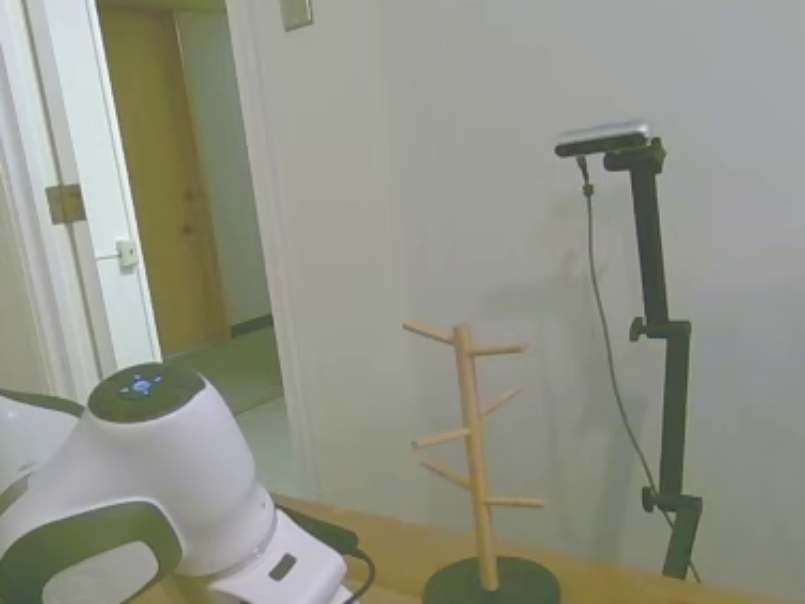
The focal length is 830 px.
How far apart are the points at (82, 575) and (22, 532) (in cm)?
4.3
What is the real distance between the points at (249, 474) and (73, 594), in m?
0.129
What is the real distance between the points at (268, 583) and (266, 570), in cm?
1.0
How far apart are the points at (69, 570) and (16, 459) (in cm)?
9.8
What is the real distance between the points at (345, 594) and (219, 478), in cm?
12.9
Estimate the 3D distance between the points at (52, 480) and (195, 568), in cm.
11.4
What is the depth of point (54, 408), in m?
0.595
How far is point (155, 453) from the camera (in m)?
0.496
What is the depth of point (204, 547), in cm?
54.4
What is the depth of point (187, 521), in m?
0.525
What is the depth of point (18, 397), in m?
0.590
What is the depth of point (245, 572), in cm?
56.1
